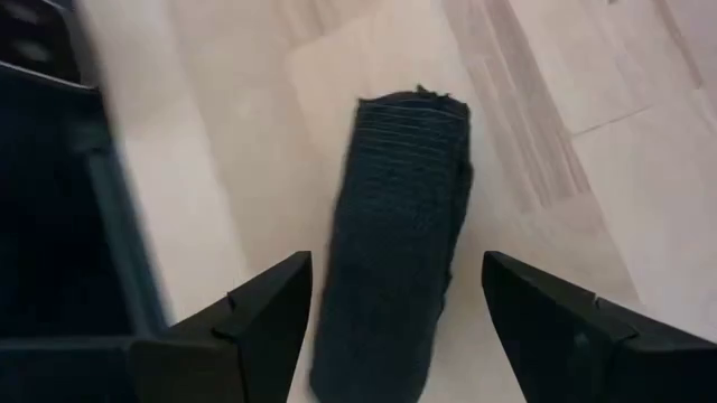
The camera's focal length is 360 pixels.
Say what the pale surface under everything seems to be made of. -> It seems to be made of light-coloured wood.
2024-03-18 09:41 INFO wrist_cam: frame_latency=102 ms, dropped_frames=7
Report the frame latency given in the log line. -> 102 ms
Pixel (x=292, y=278) or pixel (x=534, y=224), farther from camera? -> pixel (x=534, y=224)
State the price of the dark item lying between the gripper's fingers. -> Can't tell from the photo.
How far is the spot at (x=398, y=234) from where the picture was taken? -> about 11.8 cm
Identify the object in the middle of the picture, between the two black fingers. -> It looks like a dark piece of folded fabric.
